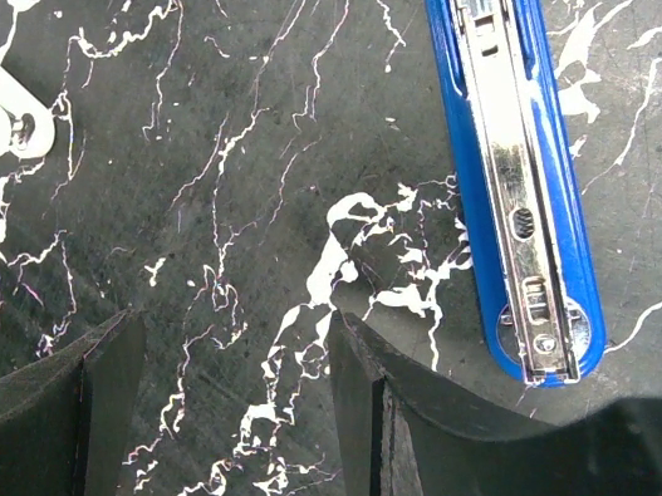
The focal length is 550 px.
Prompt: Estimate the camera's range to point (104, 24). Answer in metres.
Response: 0.229 metres.

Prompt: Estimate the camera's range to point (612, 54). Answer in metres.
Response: 0.179 metres.

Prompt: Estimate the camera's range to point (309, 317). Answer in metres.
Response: 0.226 metres.

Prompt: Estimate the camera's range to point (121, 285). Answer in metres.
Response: 0.254 metres.

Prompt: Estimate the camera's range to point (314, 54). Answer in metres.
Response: 0.206 metres.

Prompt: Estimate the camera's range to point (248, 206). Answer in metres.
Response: 0.225 metres.

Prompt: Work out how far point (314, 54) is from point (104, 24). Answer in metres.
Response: 0.099 metres.

